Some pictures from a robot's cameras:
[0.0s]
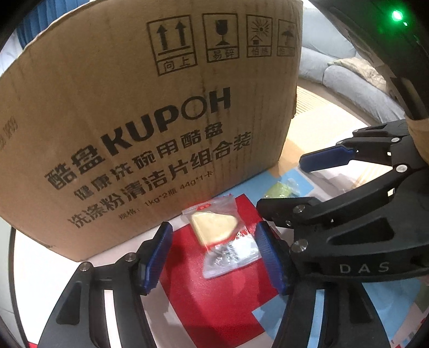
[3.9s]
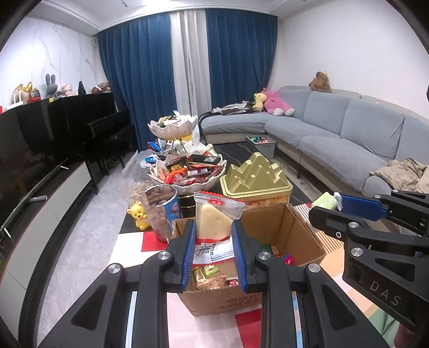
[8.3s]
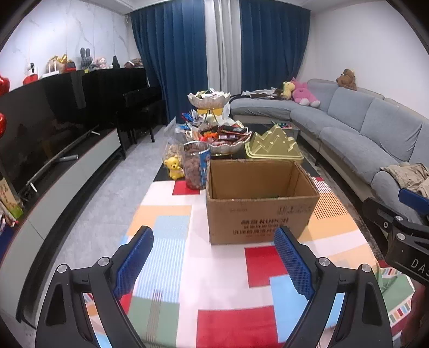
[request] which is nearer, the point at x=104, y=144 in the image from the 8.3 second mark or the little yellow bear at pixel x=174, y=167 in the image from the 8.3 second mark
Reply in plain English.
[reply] It looks like the little yellow bear at pixel x=174, y=167 in the image from the 8.3 second mark is nearer.
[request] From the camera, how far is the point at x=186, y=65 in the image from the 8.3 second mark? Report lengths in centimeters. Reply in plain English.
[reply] Around 222.4 centimeters.
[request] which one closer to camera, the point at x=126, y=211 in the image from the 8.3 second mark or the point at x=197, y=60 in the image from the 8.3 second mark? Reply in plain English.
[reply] The closer one is the point at x=126, y=211 in the image from the 8.3 second mark.
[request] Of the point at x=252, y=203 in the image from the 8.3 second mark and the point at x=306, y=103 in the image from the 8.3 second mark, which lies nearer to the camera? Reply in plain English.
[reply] I'd say the point at x=252, y=203 in the image from the 8.3 second mark.
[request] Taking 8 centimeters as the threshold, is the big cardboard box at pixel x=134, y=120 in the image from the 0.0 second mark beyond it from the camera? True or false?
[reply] false
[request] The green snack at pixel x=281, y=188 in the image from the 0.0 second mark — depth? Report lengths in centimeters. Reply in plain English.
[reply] I'd estimate 13.7 centimeters.
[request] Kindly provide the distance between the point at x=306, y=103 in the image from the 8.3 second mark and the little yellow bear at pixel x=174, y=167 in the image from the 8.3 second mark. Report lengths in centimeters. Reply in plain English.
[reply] Approximately 220.3 centimeters.
